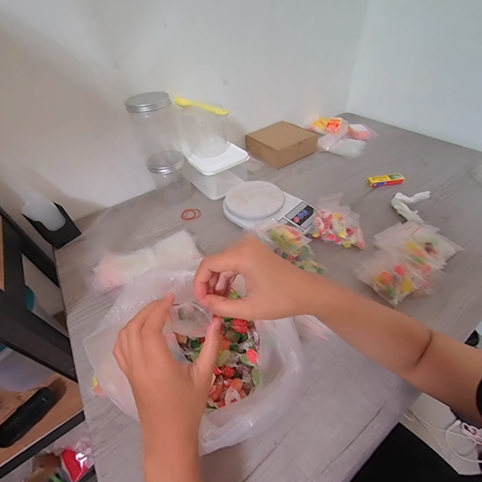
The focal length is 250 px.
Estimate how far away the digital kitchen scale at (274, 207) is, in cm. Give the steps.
Edge pixels: (222, 203), (315, 209)
Physical size across the view: about 20.7 cm
Size in pixels = sqrt((315 - 222)^2 + (209 - 203)^2) = 93 px
Depth = focal length * physical size / size in pixels = 250 * 20.7 / 93 = 55.6 cm
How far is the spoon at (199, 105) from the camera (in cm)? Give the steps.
Edge pixels: (174, 100), (228, 114)
Physical size across the view: about 12.4 cm
Size in pixels = sqrt((228 - 174)^2 + (114 - 100)^2) = 56 px
Depth = focal length * physical size / size in pixels = 250 * 12.4 / 56 = 55.4 cm
